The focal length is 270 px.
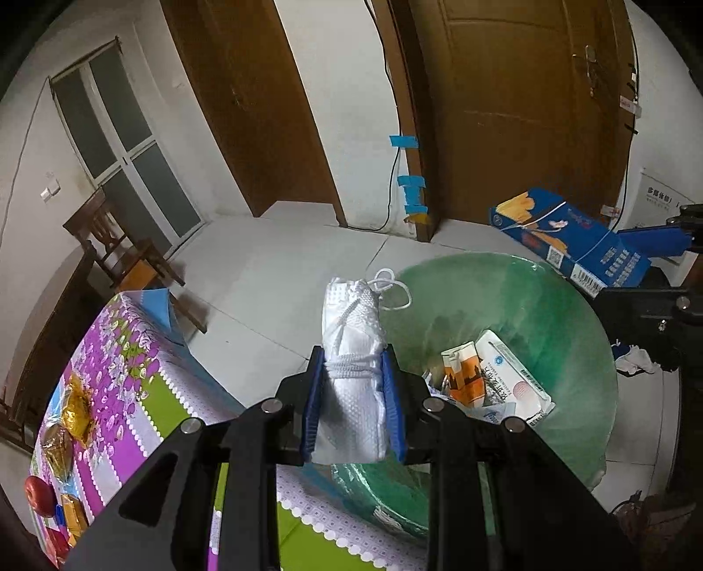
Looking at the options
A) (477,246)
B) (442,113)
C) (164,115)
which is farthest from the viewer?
(164,115)

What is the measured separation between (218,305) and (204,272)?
433mm

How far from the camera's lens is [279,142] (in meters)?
1.583

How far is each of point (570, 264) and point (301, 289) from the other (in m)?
1.313

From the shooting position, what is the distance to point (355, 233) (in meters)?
1.555

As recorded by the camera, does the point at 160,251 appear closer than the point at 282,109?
No

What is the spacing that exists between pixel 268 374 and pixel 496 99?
155.0cm

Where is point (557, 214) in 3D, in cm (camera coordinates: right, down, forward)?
(12.6, -4.8, 12.8)

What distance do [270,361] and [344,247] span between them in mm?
732

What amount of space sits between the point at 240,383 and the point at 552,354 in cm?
115.5

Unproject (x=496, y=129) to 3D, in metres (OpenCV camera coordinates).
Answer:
(0.637, -0.726, 0.931)

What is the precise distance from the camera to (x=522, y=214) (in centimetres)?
13.5

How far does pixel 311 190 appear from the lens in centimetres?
183.2

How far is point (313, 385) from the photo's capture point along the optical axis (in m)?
0.092

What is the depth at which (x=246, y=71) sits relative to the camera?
118.0 cm

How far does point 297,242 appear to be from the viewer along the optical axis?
5.384 ft

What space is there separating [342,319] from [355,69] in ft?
3.759

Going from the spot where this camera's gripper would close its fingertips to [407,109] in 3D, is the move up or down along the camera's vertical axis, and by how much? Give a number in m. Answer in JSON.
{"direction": "up", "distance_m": 0.749}

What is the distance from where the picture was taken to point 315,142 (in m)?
1.226

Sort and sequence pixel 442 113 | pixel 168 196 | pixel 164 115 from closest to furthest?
1. pixel 442 113
2. pixel 164 115
3. pixel 168 196

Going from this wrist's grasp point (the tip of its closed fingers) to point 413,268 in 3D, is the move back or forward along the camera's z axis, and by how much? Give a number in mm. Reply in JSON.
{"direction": "forward", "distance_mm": 126}

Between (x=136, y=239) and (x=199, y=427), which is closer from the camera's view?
(x=199, y=427)

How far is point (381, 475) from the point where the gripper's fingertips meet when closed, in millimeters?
96

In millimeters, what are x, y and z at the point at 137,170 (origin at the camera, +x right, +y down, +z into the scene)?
(-1773, -982, 1503)

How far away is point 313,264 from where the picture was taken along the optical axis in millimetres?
1466

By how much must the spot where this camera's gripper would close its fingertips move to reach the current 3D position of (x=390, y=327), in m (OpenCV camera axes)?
(0.037, 0.003, 0.143)

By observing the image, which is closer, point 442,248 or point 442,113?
point 442,113
